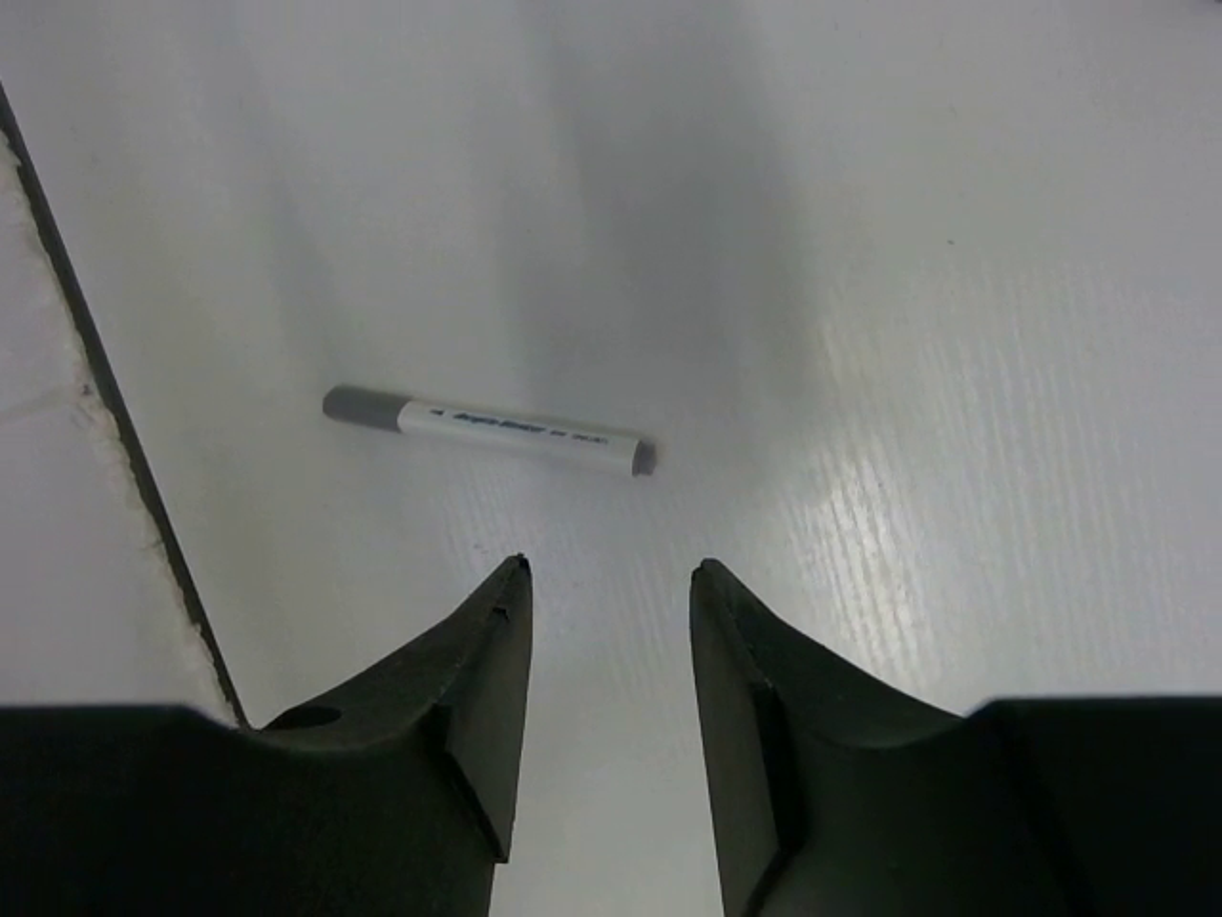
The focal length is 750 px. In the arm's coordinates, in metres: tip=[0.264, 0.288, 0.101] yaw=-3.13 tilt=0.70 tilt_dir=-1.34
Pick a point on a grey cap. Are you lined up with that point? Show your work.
Grey cap: at (354, 405)
Going straight down, the gripper lands at: (674, 471)
Offset right in the picture: about -0.116 m
Offset up in the picture: about 0.022 m
Picture right, in the arm's axes = (cos(yaw), sin(yaw)) = (cos(-3.13), sin(-3.13)) = (-1.000, -0.012)
Picture up, in the arm's axes = (-sin(yaw), cos(yaw)) = (0.012, -1.000)
Move = offset right * picture right + offset up * picture up = -0.116 * (-1.000, -0.012) + 0.022 * (0.012, -1.000) = (0.116, -0.021) m
Target = tip + move = (0.264, 0.288) + (0.116, -0.021) = (0.380, 0.267) m
Distance to move = sqrt(0.116^2 + (-0.021)^2) = 0.118 m
Lined up (within 0.02 m)? 0.118 >= 0.02, so no
